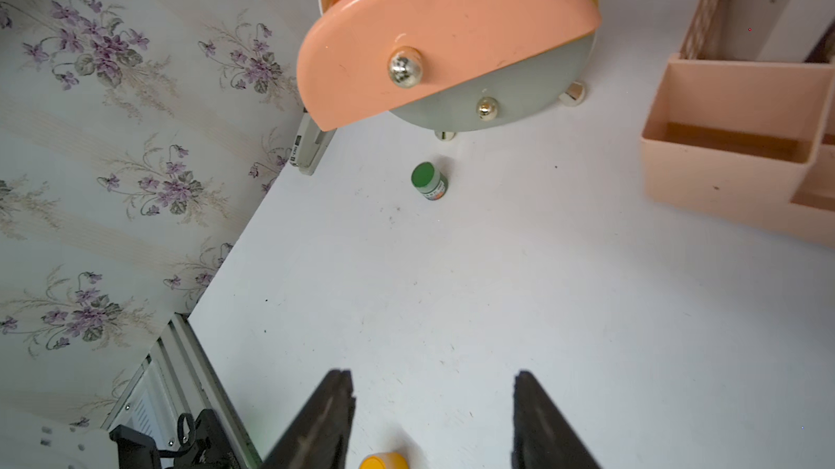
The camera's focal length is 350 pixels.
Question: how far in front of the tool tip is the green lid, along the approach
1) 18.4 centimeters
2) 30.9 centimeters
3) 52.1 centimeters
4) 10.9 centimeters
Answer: 2

